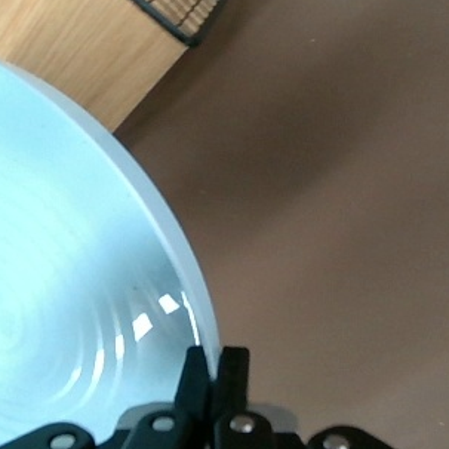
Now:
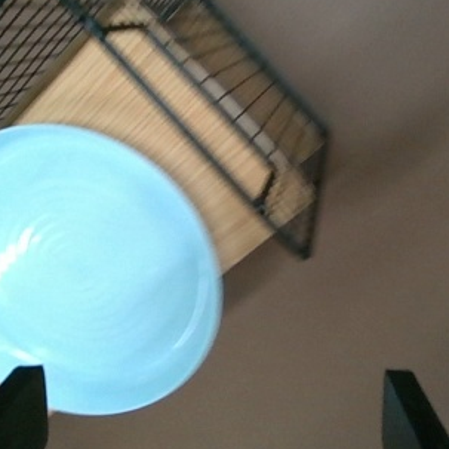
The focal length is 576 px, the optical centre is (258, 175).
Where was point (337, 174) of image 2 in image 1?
[267, 1]
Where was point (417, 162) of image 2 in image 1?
out of view
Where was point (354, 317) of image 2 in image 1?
[302, 153]
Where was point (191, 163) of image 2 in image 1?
out of view
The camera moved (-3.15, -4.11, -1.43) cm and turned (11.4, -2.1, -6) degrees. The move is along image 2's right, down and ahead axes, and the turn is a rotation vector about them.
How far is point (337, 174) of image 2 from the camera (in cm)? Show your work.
Match in image 1: (267, 1)
Lens distortion: small
With the camera's turn undone = (267, 1) rotated by (-11.4, 2.1, 6) degrees = (299, 123)
Shift in y = 123 - 174 = -51 px
Pixels from centre = 123 - 175 = -52 px
Depth = (focal length · move down - pixels from centre · move ahead) / shift = (576 · (-4.11) - (-52) · (-1.43)) / (-51) = (-2367.36 - 74.36) / (-51) = -2441.72 / (-51) = 47.9 cm
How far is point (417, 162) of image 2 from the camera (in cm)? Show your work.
Match in image 1: out of view, so can't triangulate
Estimated depth ≈ 46.1 cm
